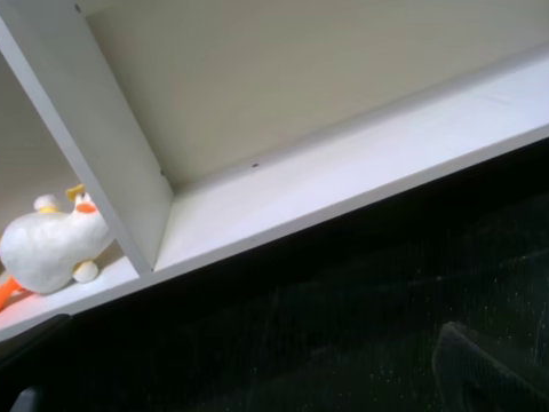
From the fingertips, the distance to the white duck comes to 303 mm.
